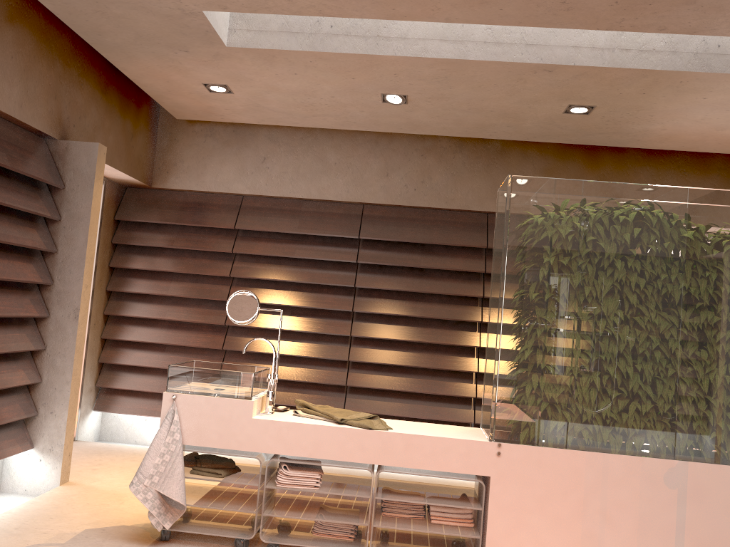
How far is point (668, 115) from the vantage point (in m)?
3.88

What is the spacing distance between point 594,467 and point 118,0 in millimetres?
3052

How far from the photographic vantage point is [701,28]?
2.78m

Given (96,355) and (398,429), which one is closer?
(398,429)

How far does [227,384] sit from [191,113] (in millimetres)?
2559

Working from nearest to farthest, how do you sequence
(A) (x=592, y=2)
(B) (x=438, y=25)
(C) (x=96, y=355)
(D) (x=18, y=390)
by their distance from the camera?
(A) (x=592, y=2)
(B) (x=438, y=25)
(D) (x=18, y=390)
(C) (x=96, y=355)

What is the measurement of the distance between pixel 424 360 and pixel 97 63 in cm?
307

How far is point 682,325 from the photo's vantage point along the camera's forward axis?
2.77m

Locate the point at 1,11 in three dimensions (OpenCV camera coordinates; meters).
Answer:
(-1.82, -1.32, 3.18)

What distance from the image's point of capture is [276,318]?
4.92 m

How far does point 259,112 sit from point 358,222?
1124mm

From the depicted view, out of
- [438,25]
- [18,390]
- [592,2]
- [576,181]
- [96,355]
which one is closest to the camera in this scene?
[592,2]

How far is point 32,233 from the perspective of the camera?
11.5ft

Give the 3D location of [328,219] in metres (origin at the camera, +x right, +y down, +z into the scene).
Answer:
(-0.29, -0.42, 4.98)

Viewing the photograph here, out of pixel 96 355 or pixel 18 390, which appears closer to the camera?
pixel 18 390

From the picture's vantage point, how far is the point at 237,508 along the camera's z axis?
2874mm

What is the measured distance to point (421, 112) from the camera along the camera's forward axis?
4236 millimetres

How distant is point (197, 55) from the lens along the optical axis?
3.57 metres

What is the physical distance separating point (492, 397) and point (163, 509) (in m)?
1.55

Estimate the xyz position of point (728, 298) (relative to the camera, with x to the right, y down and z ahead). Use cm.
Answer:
(159, 11, 277)

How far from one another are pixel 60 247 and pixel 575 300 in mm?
2877

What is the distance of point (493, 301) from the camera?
3.02m

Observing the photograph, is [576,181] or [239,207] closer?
[576,181]
